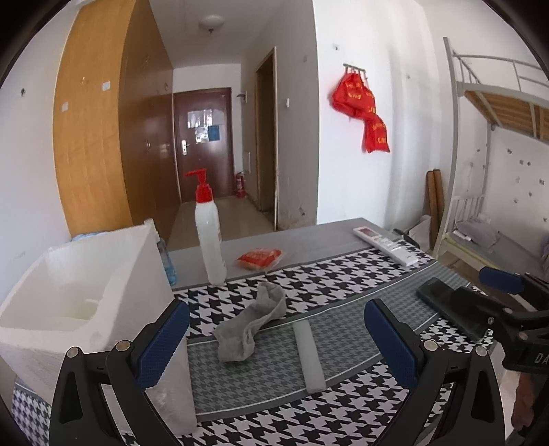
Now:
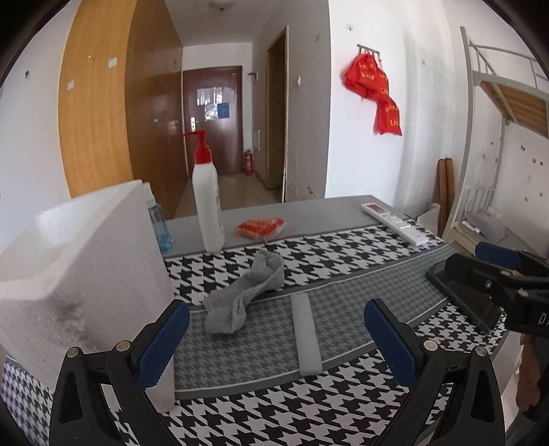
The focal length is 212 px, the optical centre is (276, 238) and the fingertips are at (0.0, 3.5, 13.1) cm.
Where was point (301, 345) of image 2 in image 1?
[306, 367]
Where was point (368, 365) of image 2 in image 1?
[366, 380]
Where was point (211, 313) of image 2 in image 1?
[222, 343]
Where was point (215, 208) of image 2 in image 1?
[218, 244]
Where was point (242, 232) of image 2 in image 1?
[243, 264]
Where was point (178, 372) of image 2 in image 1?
[196, 398]
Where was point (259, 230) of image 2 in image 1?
[259, 262]
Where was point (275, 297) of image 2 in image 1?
[278, 325]
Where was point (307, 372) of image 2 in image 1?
[313, 389]
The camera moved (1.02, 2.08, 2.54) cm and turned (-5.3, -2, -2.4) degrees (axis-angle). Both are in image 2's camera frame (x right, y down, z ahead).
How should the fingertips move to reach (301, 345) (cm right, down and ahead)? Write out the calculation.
Match in image 1: (306, 367)
Lens distortion: too large to triangulate
Depth by eye ≈ 19.5 cm
Right of the camera ≈ 2.6 cm
Down from the camera ≈ 10.8 cm
From the fingertips = (right, down, depth) - fingertips = (2.6, 10.8, 19.5) - (0.0, 3.5, 13.1) = (2.6, 7.3, 6.4) cm
Between the fingers? no
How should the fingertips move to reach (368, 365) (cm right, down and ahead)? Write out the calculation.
Match in image 1: (366, 380)
Lens distortion: too large to triangulate
Depth by eye ≈ 17.4 cm
Right of the camera ≈ 9.4 cm
Down from the camera ≈ 13.0 cm
From the fingertips = (right, down, depth) - fingertips = (9.4, 13.0, 17.4) - (0.0, 3.5, 13.1) = (9.4, 9.5, 4.3) cm
Between the fingers? no
